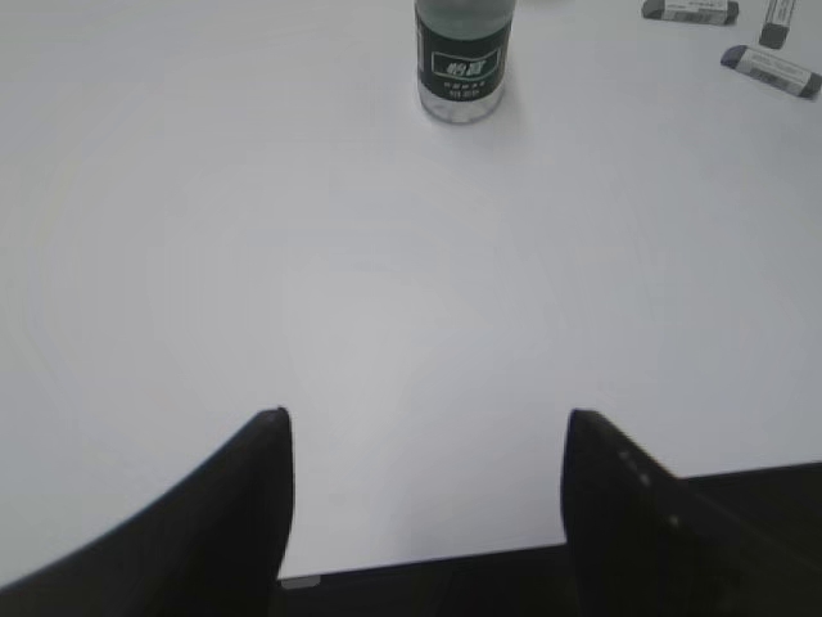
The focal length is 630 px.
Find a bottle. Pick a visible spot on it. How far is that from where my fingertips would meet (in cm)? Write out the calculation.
Where the fingertips would meet: at (425, 471), depth ≈ 12.0 cm
Bottle: at (460, 32), depth ≈ 36.3 cm
Ahead = object depth − fingertip depth = 36.3 − 12.0 = 24.3 cm
Right of the fingertips ≈ 2.6 cm
Down from the fingertips ≈ -17.9 cm
Total distance = √(ahead² + right² + down²) = √(24.3² + 2.6² + (-17.9)²) = 30.3 cm
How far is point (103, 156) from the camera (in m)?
0.435
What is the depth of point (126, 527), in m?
0.079
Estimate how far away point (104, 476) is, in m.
0.342
